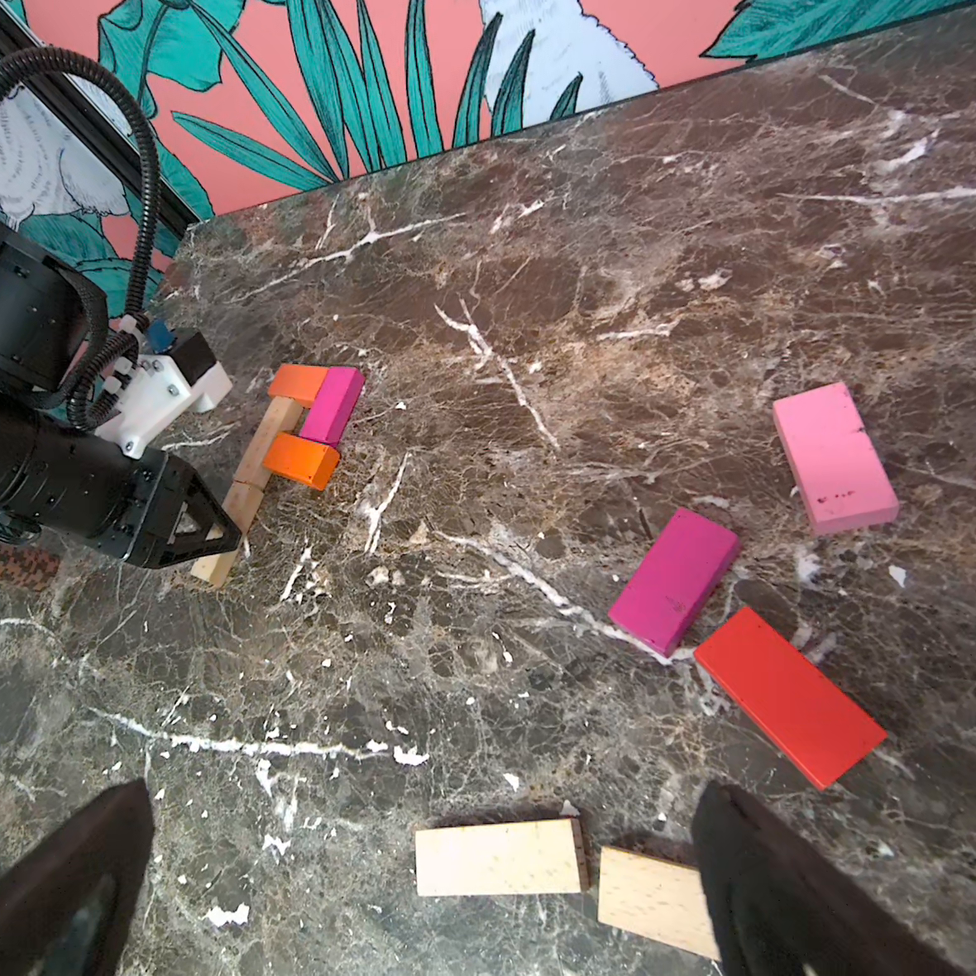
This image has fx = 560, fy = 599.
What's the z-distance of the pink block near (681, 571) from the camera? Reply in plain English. The depth of the pink block near (681, 571) is 0.254 m.
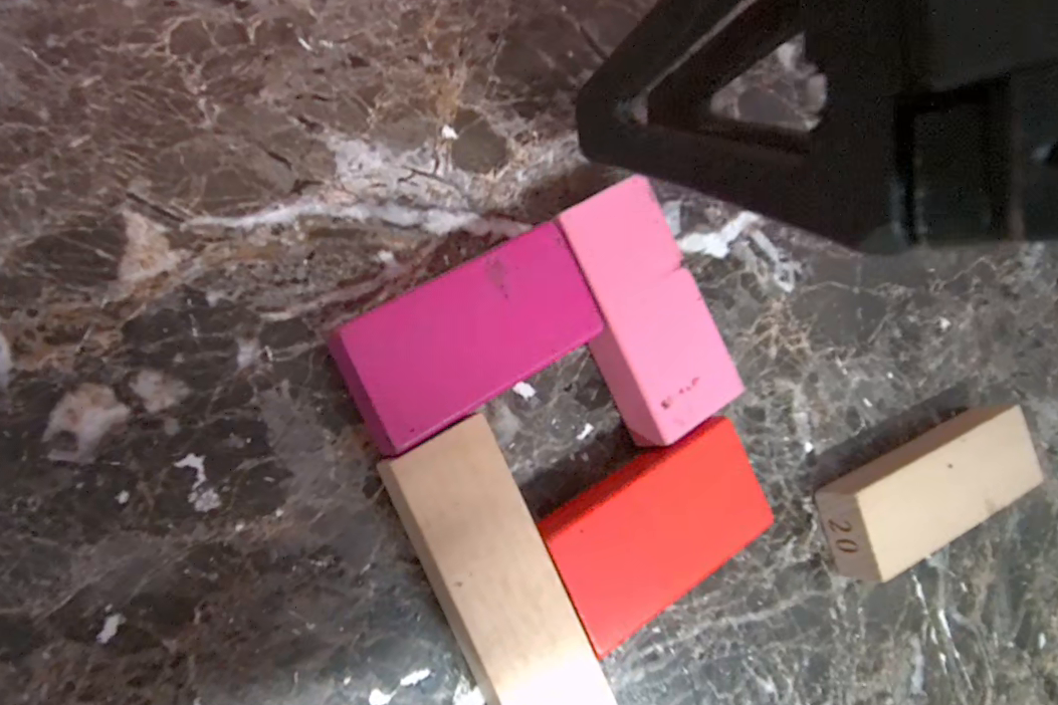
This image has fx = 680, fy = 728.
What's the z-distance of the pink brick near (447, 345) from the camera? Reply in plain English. The depth of the pink brick near (447, 345) is 0.153 m.
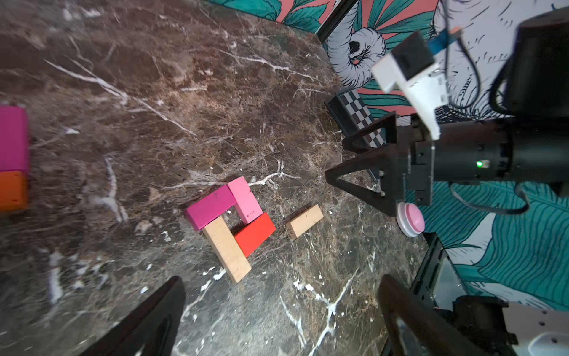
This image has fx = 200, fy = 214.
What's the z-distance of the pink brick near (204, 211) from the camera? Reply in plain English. The depth of the pink brick near (204, 211) is 0.248 m.
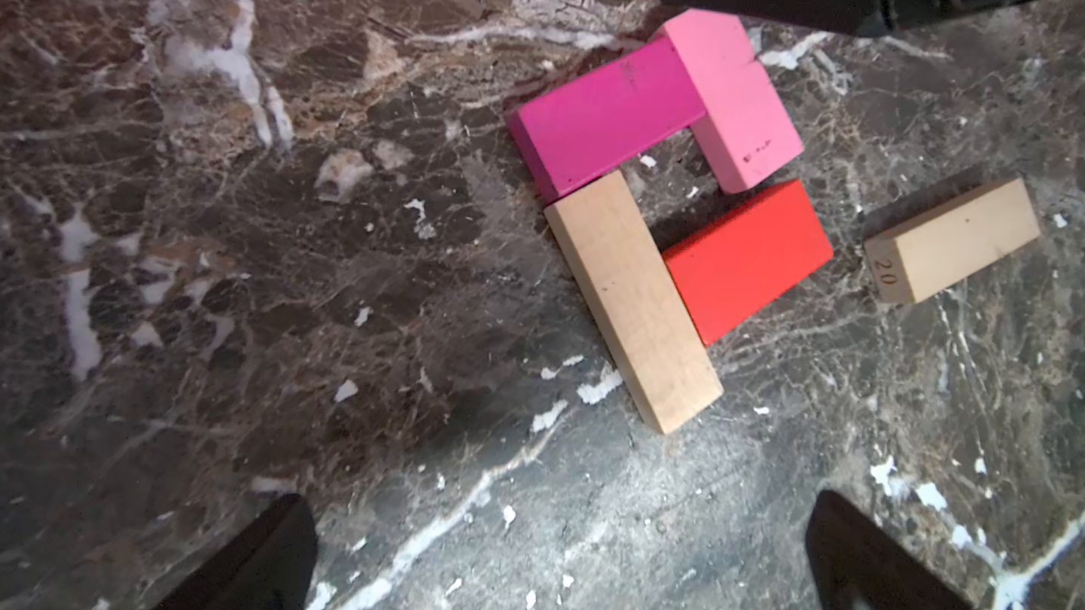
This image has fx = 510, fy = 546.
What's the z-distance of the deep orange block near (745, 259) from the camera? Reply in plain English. The depth of the deep orange block near (745, 259) is 0.169 m.
